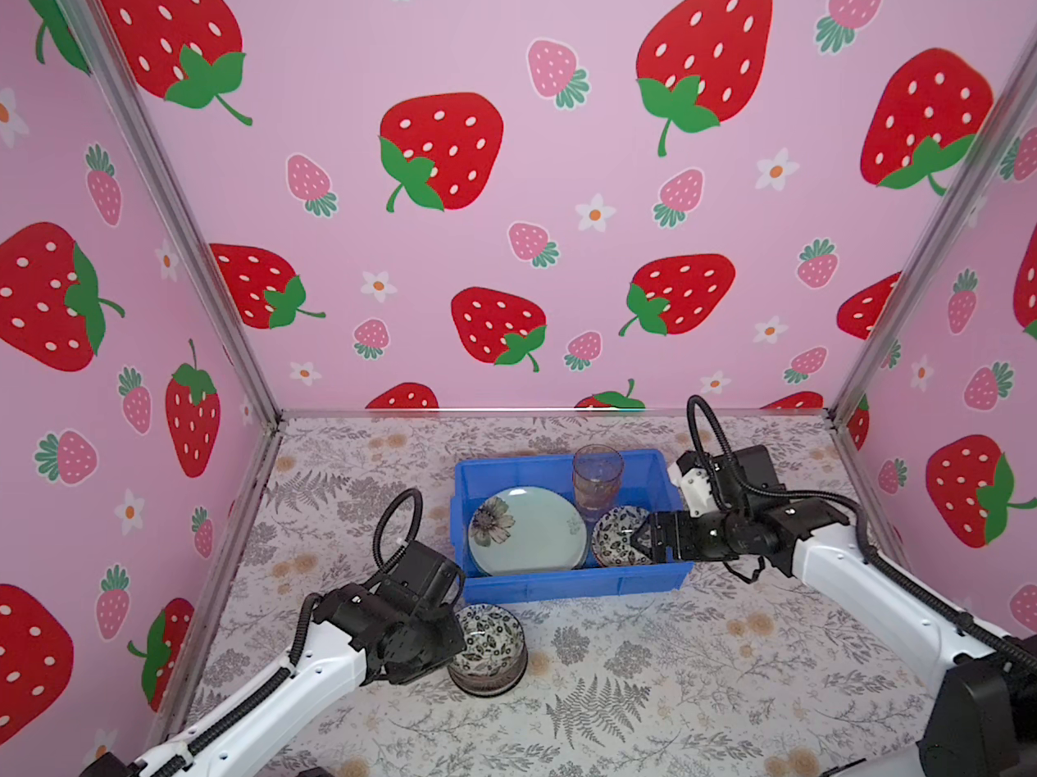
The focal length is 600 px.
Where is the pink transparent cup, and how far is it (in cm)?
(597, 468), 102.8 cm
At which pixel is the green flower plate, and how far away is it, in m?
(520, 530), 1.024 m
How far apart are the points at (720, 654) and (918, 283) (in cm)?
70.6
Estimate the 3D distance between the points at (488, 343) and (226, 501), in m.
0.584
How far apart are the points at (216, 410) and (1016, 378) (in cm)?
126.9
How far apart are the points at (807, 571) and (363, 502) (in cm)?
76.9
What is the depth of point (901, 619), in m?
0.502
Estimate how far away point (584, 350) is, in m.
1.165
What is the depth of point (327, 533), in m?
1.059
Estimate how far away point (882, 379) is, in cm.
115.3
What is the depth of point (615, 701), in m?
0.874
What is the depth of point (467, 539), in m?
0.990
